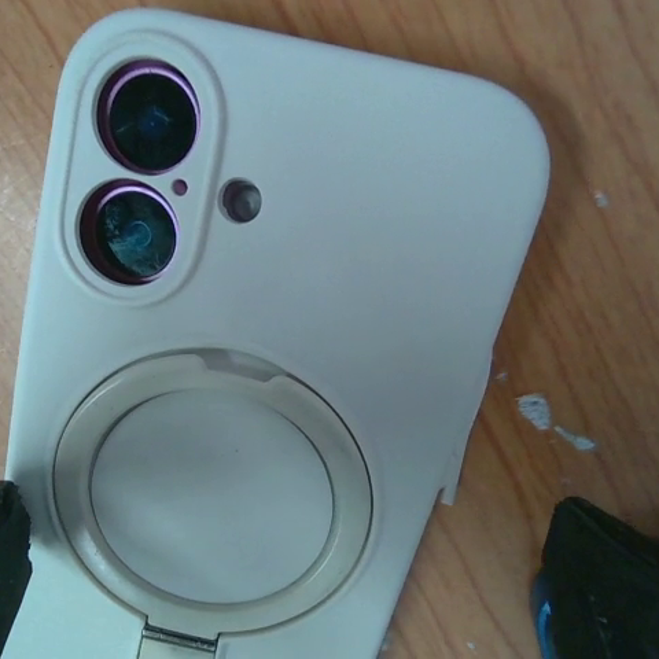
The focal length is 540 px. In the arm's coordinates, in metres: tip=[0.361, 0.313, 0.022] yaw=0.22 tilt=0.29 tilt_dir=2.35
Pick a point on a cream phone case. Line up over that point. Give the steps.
Cream phone case: at (242, 424)
Going straight down, the gripper lands at: (290, 510)
Offset right in the picture ≈ -0.007 m
Offset up in the picture ≈ 0.017 m
Picture right, in the arm's axes = (cos(yaw), sin(yaw)) = (cos(0.22), sin(0.22)) = (0.976, 0.218)
Picture up, in the arm's axes = (-sin(yaw), cos(yaw)) = (-0.218, 0.976)
Move = offset right · picture right + offset up · picture up = -0.007 · (0.976, 0.218) + 0.017 · (-0.218, 0.976) = (-0.011, 0.015) m
Goal = tip + move = (0.361, 0.313) + (-0.011, 0.015) = (0.350, 0.328) m
Distance to move = √((-0.011)² + 0.015²) = 0.019 m
Lined up before moving (within 0.02 m)? 0.019 < 0.02, so yes
